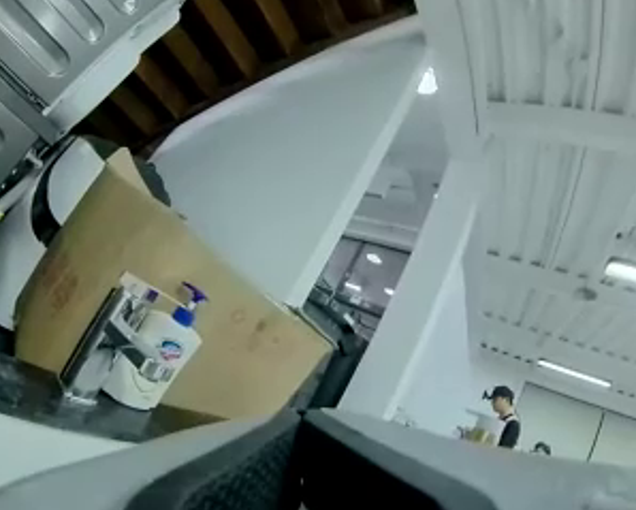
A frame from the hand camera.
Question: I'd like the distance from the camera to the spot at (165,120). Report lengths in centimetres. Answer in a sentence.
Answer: I'd estimate 195 centimetres.

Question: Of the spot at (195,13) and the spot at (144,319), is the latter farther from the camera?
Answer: no

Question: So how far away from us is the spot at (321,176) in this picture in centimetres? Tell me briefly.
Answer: About 129 centimetres from the camera.

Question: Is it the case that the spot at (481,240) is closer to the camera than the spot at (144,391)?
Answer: no

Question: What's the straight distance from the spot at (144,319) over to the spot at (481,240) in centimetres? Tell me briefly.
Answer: Roughly 329 centimetres.

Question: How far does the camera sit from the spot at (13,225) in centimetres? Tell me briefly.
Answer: 91 centimetres from the camera.

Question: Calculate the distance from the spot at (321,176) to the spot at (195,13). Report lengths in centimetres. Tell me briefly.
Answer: Estimated: 118 centimetres.

